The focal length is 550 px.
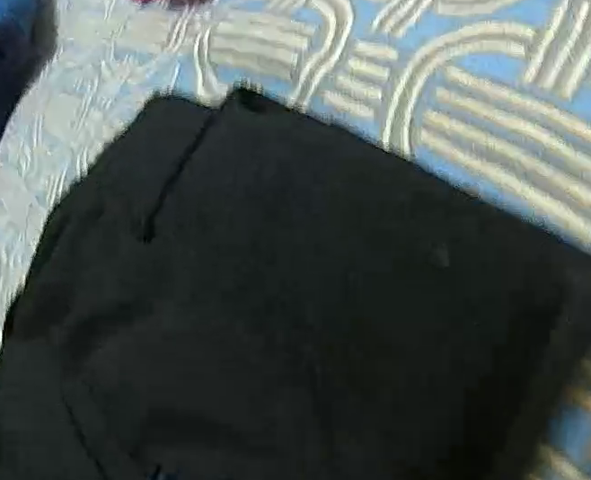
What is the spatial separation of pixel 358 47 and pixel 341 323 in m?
0.105

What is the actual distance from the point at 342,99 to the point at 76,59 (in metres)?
0.253

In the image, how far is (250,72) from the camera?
0.218 metres

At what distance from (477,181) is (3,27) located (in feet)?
1.415

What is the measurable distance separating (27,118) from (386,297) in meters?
0.364

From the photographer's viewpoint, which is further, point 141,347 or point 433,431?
point 141,347

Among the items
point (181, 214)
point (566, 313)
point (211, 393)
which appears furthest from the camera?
point (181, 214)

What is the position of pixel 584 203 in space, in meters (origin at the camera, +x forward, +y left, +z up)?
(0.120, -0.068, 0.011)

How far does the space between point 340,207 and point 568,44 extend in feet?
0.266

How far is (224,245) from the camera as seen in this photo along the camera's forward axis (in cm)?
15.7

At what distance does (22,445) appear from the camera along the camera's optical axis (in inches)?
7.86

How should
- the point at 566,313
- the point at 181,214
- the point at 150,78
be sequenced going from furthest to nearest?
the point at 150,78, the point at 181,214, the point at 566,313

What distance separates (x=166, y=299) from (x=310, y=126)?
0.221 ft

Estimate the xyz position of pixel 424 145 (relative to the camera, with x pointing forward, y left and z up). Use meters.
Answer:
(0.154, -0.036, 0.028)

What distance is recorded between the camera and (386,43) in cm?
17.8

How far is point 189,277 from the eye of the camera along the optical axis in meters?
0.163

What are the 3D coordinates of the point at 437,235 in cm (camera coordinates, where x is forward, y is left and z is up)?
(11.9, -3.1, 0.1)

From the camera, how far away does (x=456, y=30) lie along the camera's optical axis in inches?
6.37

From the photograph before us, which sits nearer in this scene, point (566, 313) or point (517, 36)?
point (566, 313)

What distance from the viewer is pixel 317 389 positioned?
12.5 cm

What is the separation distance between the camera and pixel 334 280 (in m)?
0.131

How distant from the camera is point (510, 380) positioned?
0.101 meters

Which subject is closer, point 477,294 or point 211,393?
point 477,294
